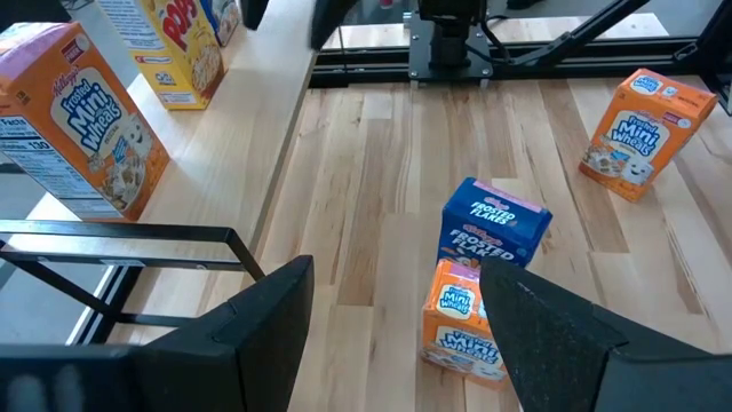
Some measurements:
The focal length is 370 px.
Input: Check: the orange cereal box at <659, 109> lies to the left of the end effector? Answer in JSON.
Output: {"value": false}
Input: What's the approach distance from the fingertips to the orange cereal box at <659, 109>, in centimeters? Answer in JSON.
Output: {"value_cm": 26.1}
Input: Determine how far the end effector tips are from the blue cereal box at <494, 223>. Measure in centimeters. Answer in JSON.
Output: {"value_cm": 18.9}
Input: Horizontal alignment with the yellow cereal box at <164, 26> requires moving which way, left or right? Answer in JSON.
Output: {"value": "left"}
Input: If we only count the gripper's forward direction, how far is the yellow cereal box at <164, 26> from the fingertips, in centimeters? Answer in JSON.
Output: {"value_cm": 23.5}
